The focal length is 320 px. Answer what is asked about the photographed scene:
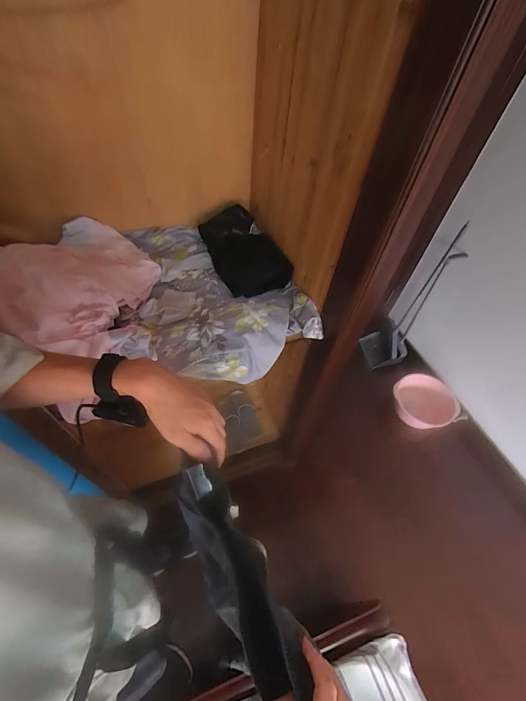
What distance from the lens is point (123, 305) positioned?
0.893 m

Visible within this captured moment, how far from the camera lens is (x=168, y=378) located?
0.396m

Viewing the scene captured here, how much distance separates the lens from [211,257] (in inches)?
41.02

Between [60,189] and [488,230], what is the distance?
1662 mm

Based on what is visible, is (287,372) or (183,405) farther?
(287,372)

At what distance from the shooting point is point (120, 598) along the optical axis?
1.299 feet

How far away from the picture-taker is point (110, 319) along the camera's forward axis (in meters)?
0.798

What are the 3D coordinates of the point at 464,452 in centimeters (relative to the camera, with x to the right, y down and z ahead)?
(99.8, 51.7, 157.3)

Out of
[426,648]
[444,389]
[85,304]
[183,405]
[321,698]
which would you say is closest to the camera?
[321,698]

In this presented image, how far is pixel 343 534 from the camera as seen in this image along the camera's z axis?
4.607 ft

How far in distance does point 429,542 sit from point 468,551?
150 mm

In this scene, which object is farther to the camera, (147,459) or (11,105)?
(147,459)

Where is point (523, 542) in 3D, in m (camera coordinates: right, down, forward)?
(1.090, 0.812, 1.290)

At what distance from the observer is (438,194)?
1451 millimetres

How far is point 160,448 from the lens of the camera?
137.1 centimetres

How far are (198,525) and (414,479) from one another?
138.0 cm

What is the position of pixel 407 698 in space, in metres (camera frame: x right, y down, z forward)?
(0.369, 0.893, 0.734)

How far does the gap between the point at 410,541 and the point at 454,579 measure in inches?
8.12

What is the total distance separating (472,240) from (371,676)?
1.626 metres

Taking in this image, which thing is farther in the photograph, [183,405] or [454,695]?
[454,695]

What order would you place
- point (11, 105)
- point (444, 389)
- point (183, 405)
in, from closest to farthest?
point (183, 405) → point (11, 105) → point (444, 389)

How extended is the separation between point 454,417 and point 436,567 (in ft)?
2.297

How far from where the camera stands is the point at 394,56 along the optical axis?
549mm
